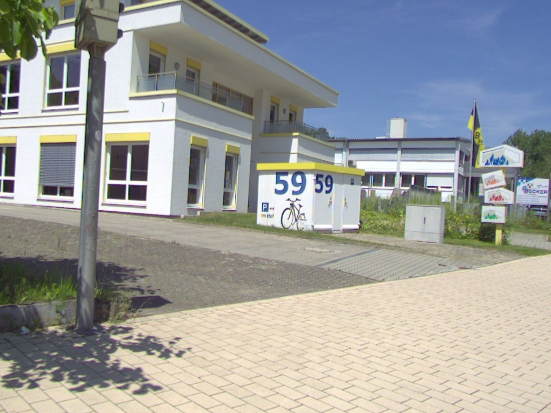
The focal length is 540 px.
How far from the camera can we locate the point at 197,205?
65.7 ft

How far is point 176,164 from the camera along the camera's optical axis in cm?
1850

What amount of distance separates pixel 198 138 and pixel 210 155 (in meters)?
1.06

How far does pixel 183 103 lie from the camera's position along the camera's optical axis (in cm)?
1875

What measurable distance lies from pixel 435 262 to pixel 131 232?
7.10 m

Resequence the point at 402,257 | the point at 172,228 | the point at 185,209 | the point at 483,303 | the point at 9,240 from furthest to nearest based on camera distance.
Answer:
the point at 185,209
the point at 172,228
the point at 402,257
the point at 9,240
the point at 483,303

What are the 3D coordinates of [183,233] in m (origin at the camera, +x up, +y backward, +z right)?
(-0.68, -14.07, -2.45)

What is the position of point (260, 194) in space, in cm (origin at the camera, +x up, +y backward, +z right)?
(37, -1782, -52)

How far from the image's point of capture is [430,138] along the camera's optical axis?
2006 inches

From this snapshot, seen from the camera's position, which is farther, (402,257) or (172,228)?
(172,228)

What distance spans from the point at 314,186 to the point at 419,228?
3687 mm

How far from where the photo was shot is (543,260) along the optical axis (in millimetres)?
14367

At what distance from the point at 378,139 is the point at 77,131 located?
1461 inches

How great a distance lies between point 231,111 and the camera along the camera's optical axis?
21744mm

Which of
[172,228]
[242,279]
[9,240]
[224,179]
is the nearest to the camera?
[242,279]

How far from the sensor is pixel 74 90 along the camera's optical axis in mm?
21064

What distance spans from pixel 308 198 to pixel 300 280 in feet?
26.4

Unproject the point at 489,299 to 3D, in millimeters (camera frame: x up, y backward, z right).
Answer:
(-1304, -8314, 3072)

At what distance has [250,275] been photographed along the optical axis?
28.9ft

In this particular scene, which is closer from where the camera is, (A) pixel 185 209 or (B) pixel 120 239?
(B) pixel 120 239

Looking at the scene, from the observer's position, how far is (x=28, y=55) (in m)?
3.56

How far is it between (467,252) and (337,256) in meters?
4.65

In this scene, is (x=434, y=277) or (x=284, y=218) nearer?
(x=434, y=277)
